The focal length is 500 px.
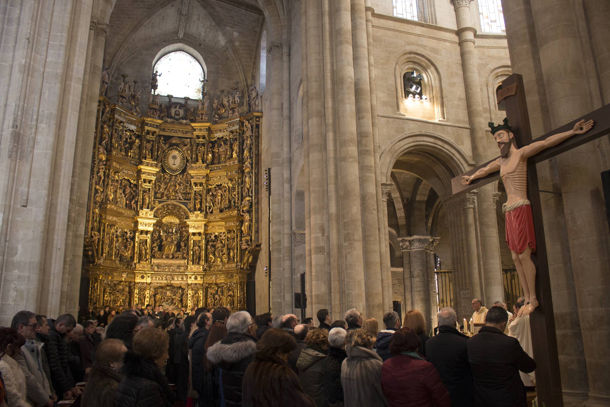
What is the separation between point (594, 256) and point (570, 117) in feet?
5.14

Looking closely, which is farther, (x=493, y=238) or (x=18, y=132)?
(x=493, y=238)

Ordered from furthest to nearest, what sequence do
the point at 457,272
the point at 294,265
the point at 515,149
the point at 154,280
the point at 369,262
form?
1. the point at 154,280
2. the point at 294,265
3. the point at 457,272
4. the point at 369,262
5. the point at 515,149

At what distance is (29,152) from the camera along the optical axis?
10.1 m

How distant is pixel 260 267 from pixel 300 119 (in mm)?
6951

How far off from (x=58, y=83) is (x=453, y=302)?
51.3 ft

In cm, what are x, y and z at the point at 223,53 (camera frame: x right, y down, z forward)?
(-445, -815, 2712)

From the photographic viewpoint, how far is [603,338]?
16.2 ft

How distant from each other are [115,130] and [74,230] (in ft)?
29.0

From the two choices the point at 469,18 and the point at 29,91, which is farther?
the point at 469,18

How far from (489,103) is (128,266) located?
643 inches

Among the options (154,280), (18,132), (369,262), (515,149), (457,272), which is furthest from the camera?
(154,280)

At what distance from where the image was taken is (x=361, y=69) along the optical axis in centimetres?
1461

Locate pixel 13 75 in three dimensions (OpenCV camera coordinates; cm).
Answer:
(-599, -263, 1027)

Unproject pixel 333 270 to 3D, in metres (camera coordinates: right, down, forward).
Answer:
(0.76, 1.82, 13.54)

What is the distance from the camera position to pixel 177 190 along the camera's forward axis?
24.3 meters

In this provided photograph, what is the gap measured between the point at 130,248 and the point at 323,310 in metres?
18.2

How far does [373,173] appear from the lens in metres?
14.1

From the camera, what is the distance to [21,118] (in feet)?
33.0

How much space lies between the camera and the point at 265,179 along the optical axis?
21.7 metres

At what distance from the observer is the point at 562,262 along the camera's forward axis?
5742mm

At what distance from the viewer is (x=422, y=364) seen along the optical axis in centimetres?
349

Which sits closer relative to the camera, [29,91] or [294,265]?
[29,91]
